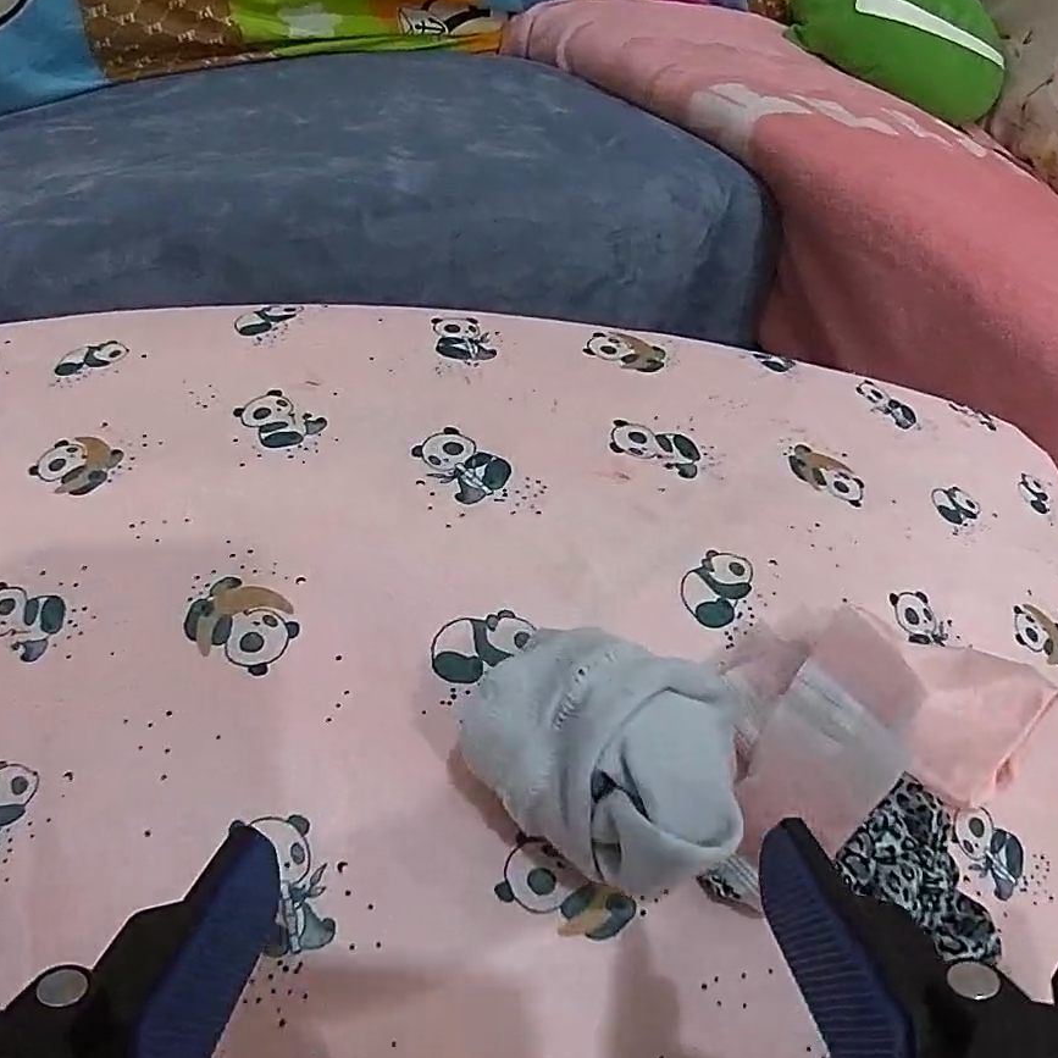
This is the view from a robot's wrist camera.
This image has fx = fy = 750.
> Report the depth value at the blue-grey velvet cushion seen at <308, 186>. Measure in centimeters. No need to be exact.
I'd estimate 38 cm.
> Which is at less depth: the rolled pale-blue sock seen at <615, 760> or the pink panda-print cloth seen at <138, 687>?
It's the rolled pale-blue sock.
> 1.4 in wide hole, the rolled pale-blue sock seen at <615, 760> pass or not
no
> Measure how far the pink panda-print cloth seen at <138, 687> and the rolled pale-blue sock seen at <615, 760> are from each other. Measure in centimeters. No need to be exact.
13 cm or so.
